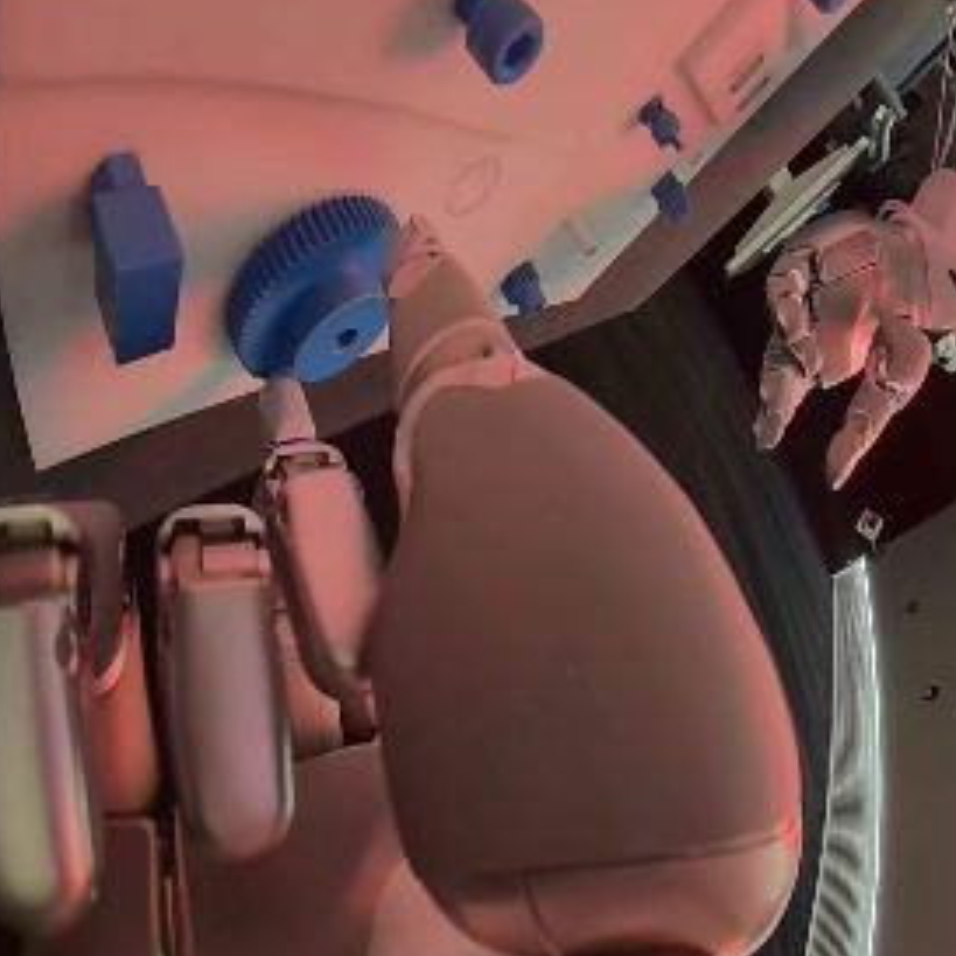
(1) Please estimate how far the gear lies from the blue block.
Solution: 6.3 centimeters
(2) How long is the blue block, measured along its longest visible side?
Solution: 3.1 centimeters
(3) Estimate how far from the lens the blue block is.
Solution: 6.4 centimeters
